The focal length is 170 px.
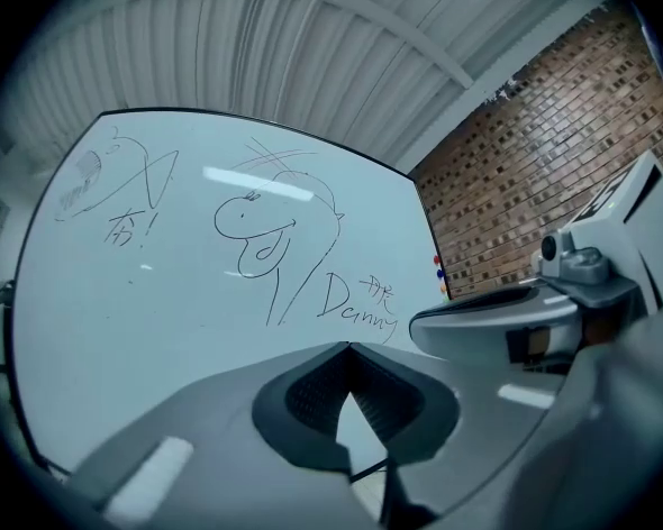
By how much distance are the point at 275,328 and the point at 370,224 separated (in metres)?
0.333

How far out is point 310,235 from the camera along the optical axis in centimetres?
34.5

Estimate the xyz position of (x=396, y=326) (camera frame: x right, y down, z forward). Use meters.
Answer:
(0.149, 0.145, 0.368)

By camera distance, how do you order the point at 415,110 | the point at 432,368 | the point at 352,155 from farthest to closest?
1. the point at 415,110
2. the point at 352,155
3. the point at 432,368

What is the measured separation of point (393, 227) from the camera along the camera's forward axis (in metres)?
0.472

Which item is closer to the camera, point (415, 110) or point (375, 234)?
point (375, 234)

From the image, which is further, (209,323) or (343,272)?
(343,272)

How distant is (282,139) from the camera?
393 mm

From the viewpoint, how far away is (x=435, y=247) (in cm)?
55.0

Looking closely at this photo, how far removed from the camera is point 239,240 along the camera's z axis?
11.04 inches

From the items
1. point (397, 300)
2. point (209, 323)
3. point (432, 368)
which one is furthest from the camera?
point (397, 300)

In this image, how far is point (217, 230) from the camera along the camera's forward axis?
26.7 cm

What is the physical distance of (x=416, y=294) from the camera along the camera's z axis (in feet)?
1.412

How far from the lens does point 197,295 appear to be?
0.227 metres

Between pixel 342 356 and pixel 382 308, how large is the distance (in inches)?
11.74

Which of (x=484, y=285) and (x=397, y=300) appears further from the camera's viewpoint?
(x=484, y=285)

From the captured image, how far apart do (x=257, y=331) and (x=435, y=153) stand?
5.614 feet

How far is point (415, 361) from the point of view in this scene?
7.0 cm

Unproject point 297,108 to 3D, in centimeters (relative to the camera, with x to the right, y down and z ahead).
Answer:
(-33.2, -139.5, 117.7)

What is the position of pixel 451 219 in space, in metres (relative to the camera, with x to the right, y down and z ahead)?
(0.901, -0.344, 1.081)

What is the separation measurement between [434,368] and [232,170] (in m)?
0.434

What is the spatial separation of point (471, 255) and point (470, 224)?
0.727 ft

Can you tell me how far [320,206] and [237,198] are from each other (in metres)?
0.178
